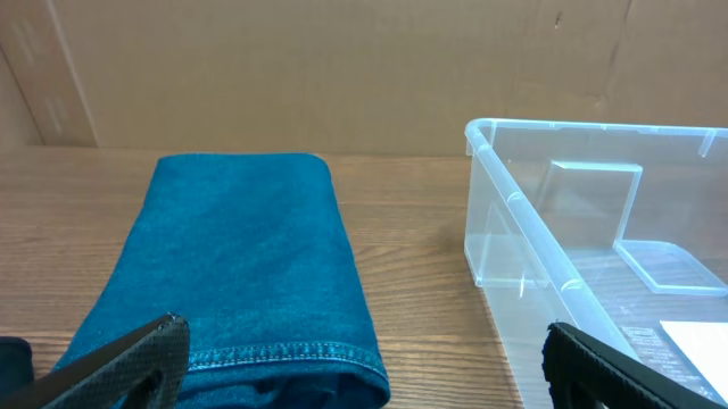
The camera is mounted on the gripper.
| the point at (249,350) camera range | 21 centimetres |
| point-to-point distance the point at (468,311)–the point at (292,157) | 24 centimetres |
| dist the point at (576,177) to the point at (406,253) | 19 centimetres |
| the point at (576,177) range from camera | 37 centimetres |
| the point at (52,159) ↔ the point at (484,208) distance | 64 centimetres |
